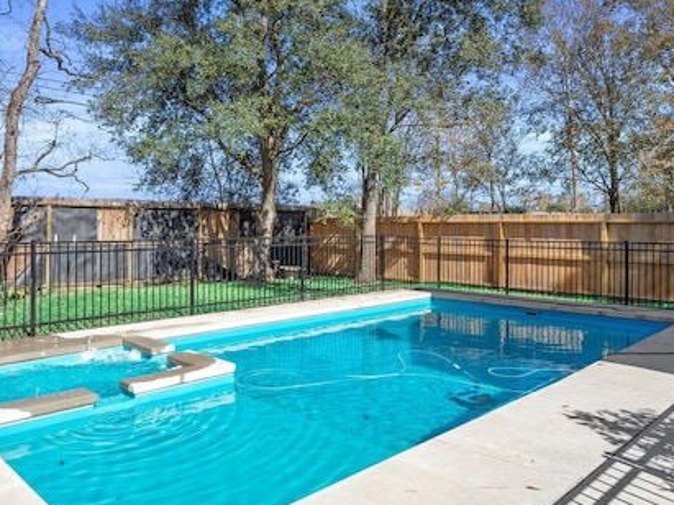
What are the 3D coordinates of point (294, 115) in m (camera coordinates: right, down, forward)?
(-0.83, -2.63, 11.04)

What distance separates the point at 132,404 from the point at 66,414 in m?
0.54

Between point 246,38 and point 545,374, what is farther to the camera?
point 246,38

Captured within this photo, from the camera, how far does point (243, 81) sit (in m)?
10.2

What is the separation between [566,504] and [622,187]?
15909mm

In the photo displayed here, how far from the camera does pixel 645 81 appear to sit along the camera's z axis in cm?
1345

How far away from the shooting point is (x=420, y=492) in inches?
111

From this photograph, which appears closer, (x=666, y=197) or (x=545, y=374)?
(x=545, y=374)

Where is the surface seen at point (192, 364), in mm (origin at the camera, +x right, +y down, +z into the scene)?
(-1389, 1074, 5503)

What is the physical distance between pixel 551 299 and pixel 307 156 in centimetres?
533

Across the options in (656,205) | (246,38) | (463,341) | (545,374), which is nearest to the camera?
(545,374)

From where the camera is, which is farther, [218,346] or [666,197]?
[666,197]

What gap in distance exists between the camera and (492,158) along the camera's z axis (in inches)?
681

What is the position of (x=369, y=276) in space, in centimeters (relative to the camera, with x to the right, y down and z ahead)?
(68, 50, 1252)

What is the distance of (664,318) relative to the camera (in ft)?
28.2

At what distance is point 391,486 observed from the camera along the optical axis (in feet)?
9.46

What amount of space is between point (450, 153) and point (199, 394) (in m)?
11.4

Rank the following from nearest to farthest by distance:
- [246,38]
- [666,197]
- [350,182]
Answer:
1. [246,38]
2. [350,182]
3. [666,197]

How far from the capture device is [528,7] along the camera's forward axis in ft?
38.8

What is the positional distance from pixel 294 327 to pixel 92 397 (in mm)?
4067

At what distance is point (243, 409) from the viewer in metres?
4.91

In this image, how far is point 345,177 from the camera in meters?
12.0

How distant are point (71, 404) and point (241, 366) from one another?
81.4 inches
